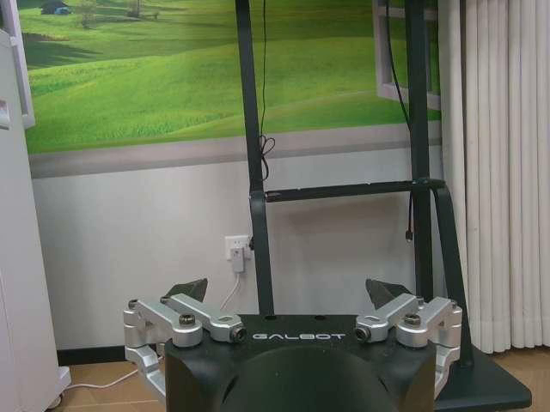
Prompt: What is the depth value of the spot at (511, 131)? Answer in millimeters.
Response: 1011 mm.

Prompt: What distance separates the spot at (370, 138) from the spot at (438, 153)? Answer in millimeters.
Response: 240 mm.

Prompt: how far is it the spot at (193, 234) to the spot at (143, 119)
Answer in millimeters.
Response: 429 mm.

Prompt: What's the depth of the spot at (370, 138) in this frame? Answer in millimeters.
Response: 1155 mm.

